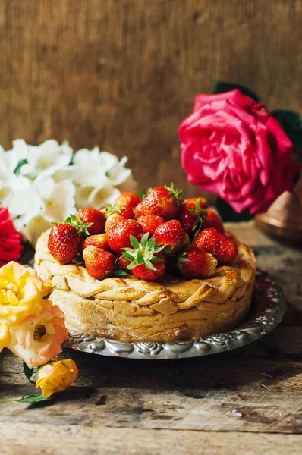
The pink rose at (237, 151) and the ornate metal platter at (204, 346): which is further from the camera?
the pink rose
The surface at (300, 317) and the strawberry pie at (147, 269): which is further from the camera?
the surface at (300, 317)
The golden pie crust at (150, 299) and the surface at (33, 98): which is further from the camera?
the surface at (33, 98)
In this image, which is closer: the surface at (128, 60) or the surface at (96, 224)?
the surface at (96, 224)
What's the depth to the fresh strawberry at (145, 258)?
approximately 68.6 centimeters
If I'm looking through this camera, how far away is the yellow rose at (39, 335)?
approximately 65.3 centimeters
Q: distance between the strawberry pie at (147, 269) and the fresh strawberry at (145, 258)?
approximately 1.1 centimeters
